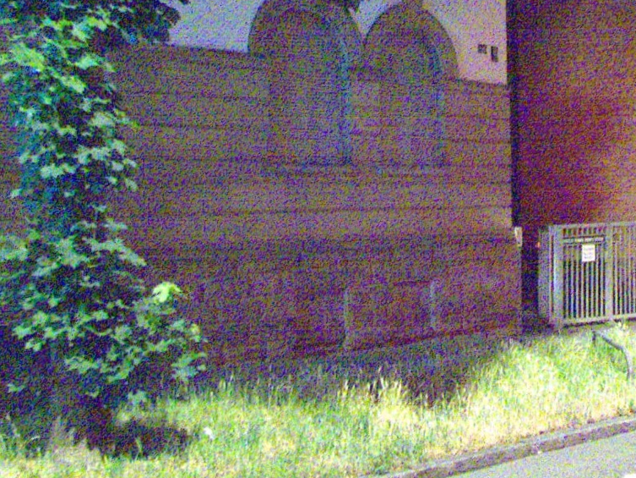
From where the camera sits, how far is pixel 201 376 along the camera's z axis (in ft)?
26.8

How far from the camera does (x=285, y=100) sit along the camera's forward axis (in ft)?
30.6

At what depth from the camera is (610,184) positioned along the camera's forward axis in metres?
15.6

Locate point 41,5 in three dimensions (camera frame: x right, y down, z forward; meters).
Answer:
(-1.58, -1.29, 4.95)

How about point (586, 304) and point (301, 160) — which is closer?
point (301, 160)

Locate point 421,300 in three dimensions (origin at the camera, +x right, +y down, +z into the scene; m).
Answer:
(1.31, 0.75, 10.45)

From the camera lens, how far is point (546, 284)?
41.3ft

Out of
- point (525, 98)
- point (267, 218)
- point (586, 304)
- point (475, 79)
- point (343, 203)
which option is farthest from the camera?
point (525, 98)

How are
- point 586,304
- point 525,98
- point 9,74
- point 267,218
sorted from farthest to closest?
1. point 525,98
2. point 586,304
3. point 267,218
4. point 9,74

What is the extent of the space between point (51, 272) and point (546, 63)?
1367 centimetres

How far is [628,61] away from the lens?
595 inches

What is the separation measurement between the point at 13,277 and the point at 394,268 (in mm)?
5695

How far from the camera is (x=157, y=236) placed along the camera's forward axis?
828 centimetres

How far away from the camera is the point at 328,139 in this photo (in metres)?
9.68

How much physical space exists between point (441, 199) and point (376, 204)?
41.7 inches

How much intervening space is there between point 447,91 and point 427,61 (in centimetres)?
45

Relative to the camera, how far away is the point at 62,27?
4.91 metres

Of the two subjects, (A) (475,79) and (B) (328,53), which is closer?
(B) (328,53)

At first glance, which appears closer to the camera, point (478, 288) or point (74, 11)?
point (74, 11)

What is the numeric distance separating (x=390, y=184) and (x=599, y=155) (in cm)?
732

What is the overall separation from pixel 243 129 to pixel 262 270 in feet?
4.72

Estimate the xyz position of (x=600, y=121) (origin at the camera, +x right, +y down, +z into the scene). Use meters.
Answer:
(5.42, -2.17, 15.67)

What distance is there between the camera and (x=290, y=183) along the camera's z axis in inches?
362
